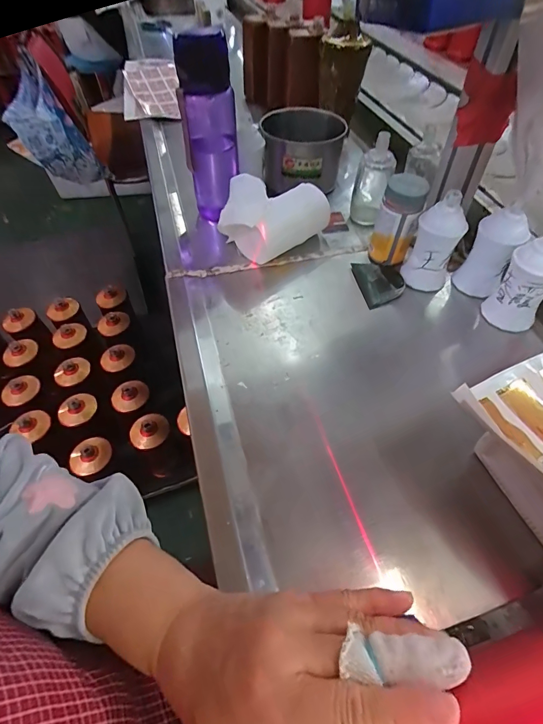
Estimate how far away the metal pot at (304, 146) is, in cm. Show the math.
Opposite edges: (284, 107), (283, 192)
True size ≈ 14.4 cm
Size in pixels = √((284 − 283)² + (192 − 107)²) = 85 px
Focal length ≈ 390 px
Depth = focal length × true size ÷ size in pixels = 390 × 14.4 ÷ 85 = 66.1 cm
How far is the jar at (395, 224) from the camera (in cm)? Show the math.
Opposite edges: (412, 173), (383, 265)
True size ≈ 12.8 cm
Size in pixels = √((412 − 383)² + (265 − 173)²) = 96 px
Depth = focal length × true size ÷ size in pixels = 390 × 12.8 ÷ 96 = 52.0 cm
